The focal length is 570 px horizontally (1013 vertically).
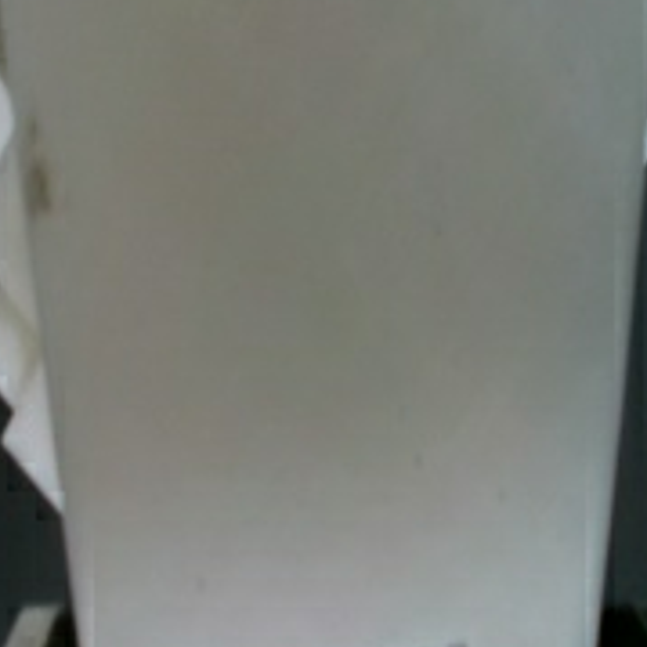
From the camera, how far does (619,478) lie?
278mm

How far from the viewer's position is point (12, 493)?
23.9 centimetres

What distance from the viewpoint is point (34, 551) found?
0.805 feet

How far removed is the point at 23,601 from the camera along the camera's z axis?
250 mm

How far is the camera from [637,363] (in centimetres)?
26.5

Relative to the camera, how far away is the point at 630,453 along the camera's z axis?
276mm

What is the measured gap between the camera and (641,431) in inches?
10.79

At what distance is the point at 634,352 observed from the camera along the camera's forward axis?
26.4cm

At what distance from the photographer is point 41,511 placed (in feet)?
0.794
